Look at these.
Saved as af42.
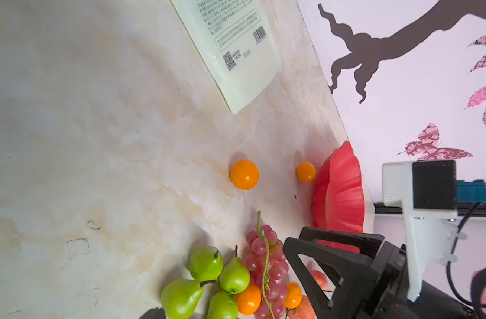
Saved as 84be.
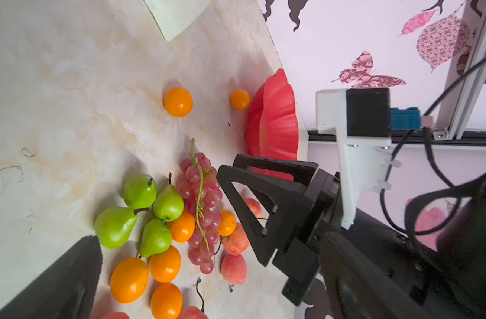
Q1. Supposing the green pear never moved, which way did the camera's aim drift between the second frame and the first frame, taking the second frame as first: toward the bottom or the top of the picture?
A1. the top

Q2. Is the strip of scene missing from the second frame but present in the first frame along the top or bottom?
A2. top

